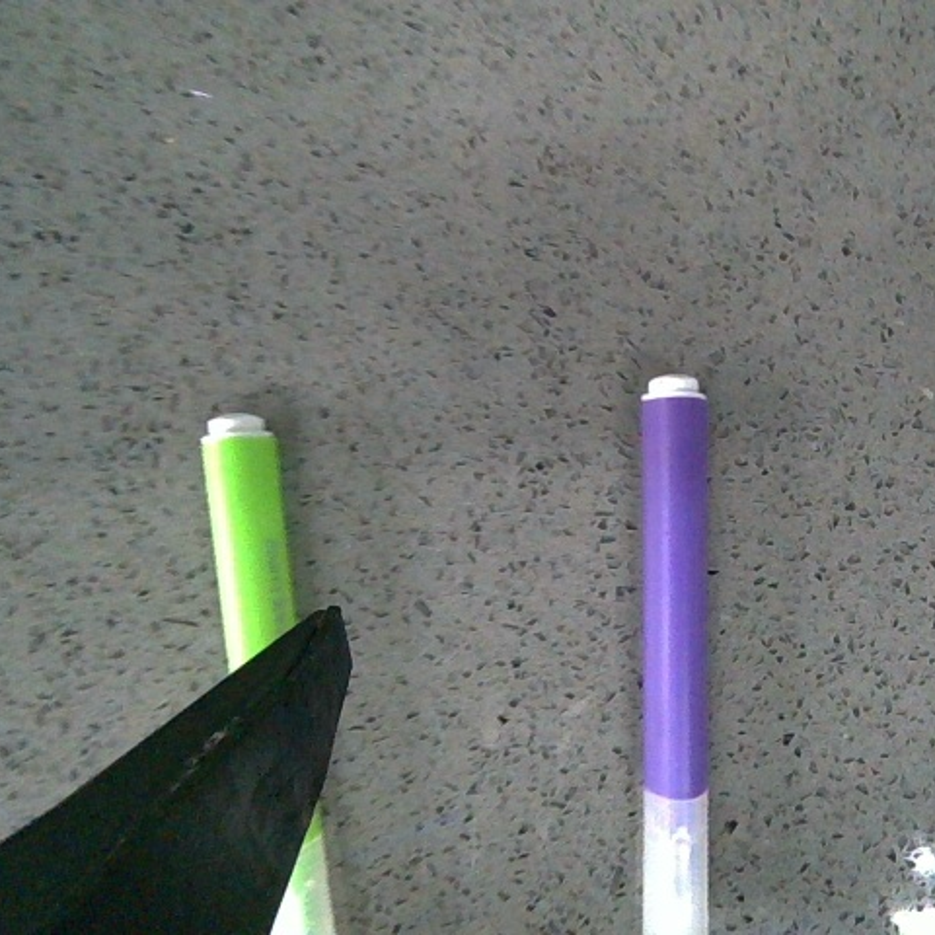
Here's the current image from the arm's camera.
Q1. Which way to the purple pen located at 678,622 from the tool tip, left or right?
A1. right

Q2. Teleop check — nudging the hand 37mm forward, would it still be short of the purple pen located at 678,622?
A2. yes

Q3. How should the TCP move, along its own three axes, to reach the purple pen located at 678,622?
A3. right 13mm, then down 49mm, then forward 62mm

